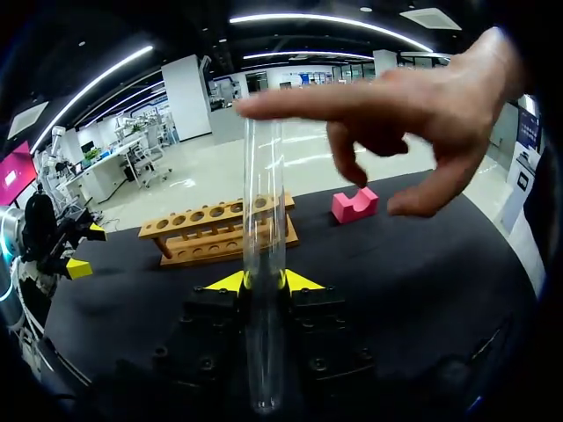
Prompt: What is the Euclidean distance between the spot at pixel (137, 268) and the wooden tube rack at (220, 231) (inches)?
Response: 7.4 in.

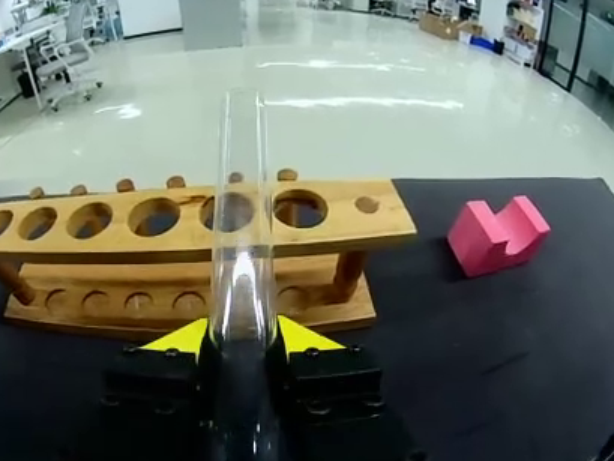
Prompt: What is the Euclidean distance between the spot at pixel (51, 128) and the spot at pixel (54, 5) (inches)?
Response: 99.3 in.

